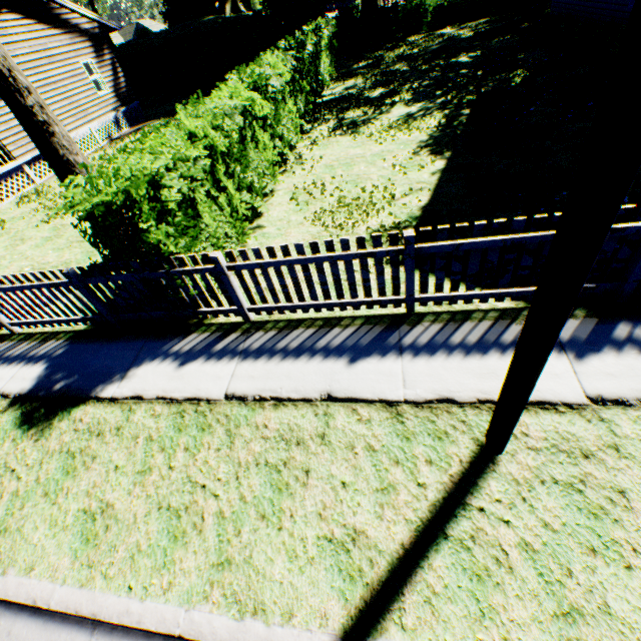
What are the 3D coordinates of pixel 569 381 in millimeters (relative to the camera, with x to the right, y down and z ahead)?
(2597, 632, 3344)

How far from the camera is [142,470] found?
3.63m

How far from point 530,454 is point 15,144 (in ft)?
68.6

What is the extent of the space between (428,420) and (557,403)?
50.2 inches

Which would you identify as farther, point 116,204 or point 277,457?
point 116,204

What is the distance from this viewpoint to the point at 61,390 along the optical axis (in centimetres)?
483

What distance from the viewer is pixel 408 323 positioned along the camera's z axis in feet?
14.2

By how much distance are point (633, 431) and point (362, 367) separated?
102 inches

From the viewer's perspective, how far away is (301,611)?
2.51 meters

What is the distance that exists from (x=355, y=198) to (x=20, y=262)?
9.26m

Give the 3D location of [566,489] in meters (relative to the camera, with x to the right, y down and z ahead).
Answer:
(2.08, 1.42, 2.71)

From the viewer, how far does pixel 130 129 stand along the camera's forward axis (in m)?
20.2

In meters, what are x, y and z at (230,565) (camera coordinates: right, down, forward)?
(-0.79, 2.15, 2.82)

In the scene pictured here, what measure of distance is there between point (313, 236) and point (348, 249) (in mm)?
2760

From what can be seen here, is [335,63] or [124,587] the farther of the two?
[335,63]

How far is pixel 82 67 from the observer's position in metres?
17.3

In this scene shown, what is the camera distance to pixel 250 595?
2.64 metres

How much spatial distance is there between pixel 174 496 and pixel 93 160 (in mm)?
18641

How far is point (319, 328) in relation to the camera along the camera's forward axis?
4617 millimetres

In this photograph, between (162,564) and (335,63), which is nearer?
(162,564)

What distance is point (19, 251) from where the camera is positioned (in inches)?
371

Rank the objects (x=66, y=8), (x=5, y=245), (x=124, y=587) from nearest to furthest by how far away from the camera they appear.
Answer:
(x=124, y=587) → (x=5, y=245) → (x=66, y=8)

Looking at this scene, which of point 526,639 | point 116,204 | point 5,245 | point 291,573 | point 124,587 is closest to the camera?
point 526,639
